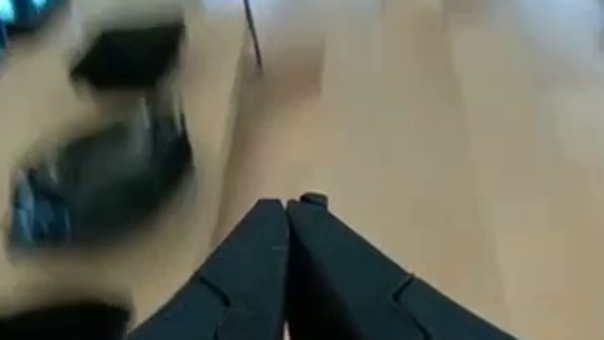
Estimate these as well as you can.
1. From where this photo was taken, how far away is pixel (468, 253)? Report lengths in millimetres. No need to be exact. Digits only.
327
2. For the log: distance between pixel (348, 288) and pixel (468, 253)? Report lengths in millimetres. No need to be exact. Digits only.
265
3. the depth at pixel (116, 47)? Report lengths in millimetres. No need to be exact. Digits only.
399
4. Which is the more distant of pixel (75, 83) and pixel (333, 272)?
pixel (75, 83)
5. From this vantage point, how far off is pixel (217, 167)? Report lengths in millimetres. No need to be exact. Digits only.
342
